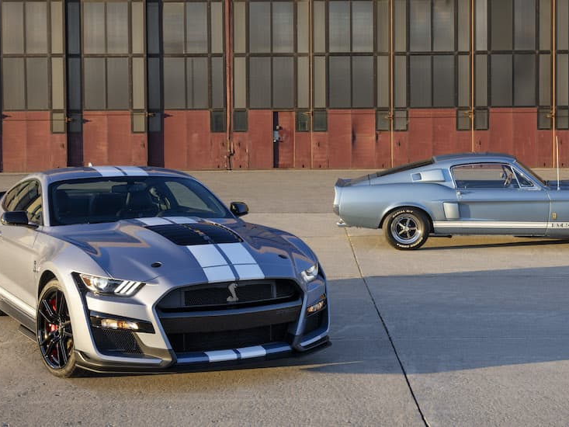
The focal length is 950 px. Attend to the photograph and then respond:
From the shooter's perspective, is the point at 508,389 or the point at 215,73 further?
the point at 215,73

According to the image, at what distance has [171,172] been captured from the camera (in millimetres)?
8319

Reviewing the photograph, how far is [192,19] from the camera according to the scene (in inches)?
1628

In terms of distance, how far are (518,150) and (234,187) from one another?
16229 mm

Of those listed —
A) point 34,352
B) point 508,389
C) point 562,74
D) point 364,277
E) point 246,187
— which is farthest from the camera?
point 562,74

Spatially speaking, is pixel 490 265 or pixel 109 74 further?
pixel 109 74

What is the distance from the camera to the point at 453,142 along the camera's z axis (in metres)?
40.9

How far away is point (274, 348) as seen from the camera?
6.17 meters

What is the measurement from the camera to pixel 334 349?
23.9 feet

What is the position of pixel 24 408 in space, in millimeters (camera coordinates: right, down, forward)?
(-1573, 1182, 5818)

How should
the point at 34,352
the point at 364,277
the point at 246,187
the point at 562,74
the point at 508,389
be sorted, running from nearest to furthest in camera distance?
the point at 508,389 < the point at 34,352 < the point at 364,277 < the point at 246,187 < the point at 562,74

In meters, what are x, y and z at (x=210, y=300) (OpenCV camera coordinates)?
(-0.47, 0.56, 6.08)

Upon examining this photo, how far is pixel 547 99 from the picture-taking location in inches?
1596

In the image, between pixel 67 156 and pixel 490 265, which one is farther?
pixel 67 156

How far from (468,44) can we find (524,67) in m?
2.59

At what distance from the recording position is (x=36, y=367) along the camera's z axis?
22.4ft

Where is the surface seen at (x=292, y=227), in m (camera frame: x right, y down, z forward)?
(0.14, 0.25, 16.57)

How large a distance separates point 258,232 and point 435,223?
6607 millimetres

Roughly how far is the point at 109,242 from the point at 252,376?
136 cm

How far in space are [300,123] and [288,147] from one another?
3.98 ft

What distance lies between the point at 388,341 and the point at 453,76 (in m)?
34.5

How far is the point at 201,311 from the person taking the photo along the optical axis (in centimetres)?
603

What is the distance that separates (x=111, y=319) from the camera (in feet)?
19.6
